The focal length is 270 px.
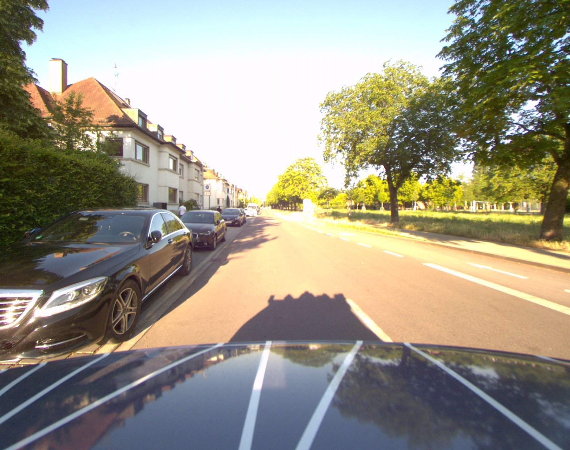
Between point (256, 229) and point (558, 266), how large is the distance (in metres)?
15.5

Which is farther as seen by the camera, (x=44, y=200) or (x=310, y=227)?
(x=310, y=227)

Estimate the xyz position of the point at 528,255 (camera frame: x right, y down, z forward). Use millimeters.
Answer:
(6929, 834, 8235)

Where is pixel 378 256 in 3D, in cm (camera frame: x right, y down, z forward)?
(292, 97, 877)

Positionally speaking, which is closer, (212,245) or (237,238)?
(212,245)

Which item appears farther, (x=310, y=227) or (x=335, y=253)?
(x=310, y=227)

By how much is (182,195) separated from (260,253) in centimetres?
2317

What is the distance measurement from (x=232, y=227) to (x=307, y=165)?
3794cm

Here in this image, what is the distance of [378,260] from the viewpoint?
813 cm

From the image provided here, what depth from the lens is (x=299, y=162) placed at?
5674cm

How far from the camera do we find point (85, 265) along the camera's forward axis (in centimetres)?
309

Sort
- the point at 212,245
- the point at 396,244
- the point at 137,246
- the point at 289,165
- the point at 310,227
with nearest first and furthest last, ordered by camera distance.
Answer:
the point at 137,246
the point at 212,245
the point at 396,244
the point at 310,227
the point at 289,165

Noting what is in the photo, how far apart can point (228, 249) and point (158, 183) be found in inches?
601

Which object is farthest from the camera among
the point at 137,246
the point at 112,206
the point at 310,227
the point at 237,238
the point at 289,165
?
the point at 289,165

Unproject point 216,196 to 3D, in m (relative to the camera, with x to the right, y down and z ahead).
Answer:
(-13.30, -5.42, 50.40)

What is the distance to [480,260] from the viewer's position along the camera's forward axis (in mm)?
7946

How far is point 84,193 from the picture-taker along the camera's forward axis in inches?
325

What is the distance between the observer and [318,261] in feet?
26.9

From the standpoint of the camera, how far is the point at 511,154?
28.4 feet

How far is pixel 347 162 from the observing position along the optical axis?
18383 mm

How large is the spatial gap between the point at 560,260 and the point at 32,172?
13733mm

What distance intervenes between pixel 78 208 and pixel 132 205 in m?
3.50

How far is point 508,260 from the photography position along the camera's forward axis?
7371 millimetres
